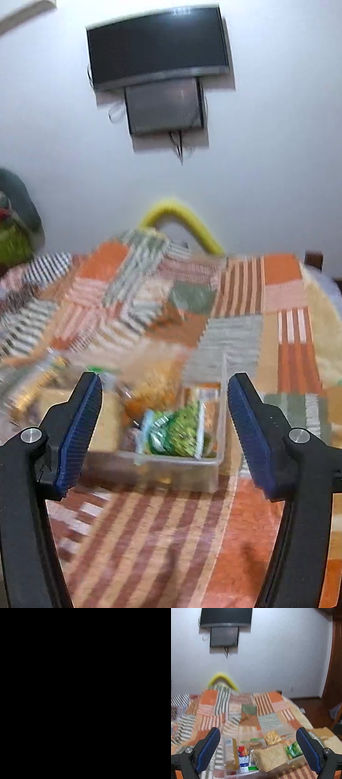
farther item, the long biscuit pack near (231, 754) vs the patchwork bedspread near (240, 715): The patchwork bedspread.
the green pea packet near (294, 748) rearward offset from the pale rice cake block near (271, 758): 55 mm.
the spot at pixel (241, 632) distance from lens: 1385 mm.
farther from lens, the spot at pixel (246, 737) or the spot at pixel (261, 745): The spot at pixel (246, 737).
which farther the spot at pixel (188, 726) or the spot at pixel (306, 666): The spot at pixel (306, 666).
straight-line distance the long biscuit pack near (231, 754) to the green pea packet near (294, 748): 179 mm.
